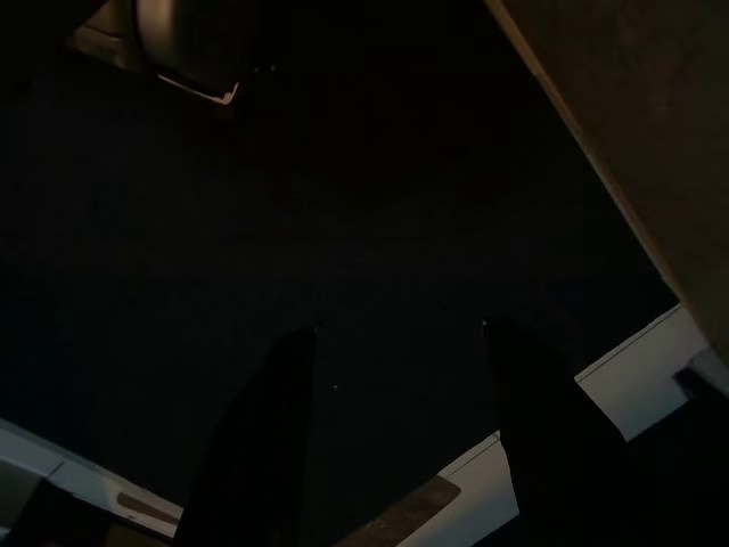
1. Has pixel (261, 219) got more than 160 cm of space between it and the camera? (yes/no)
No.
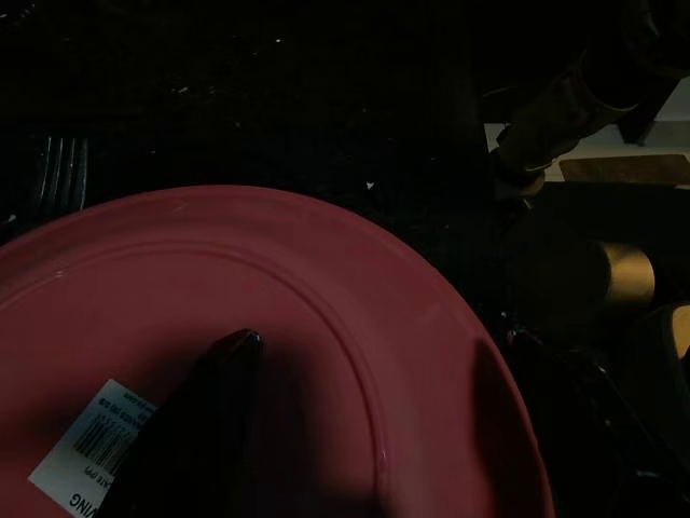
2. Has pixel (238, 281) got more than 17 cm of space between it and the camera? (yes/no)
No.
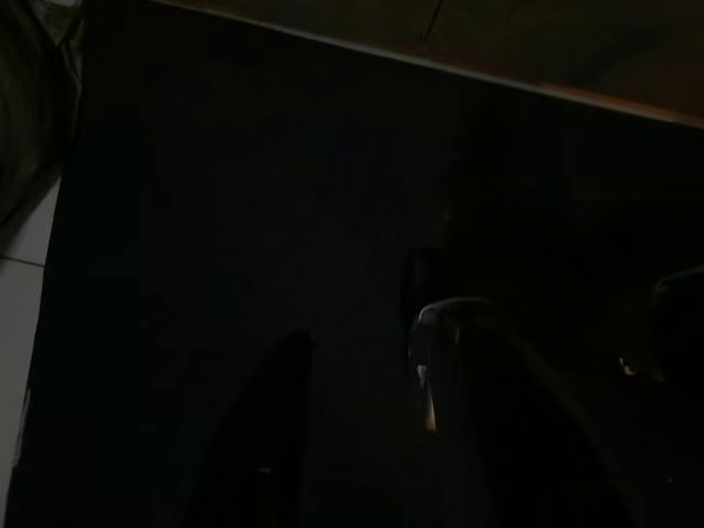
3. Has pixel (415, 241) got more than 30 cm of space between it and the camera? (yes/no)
Yes.
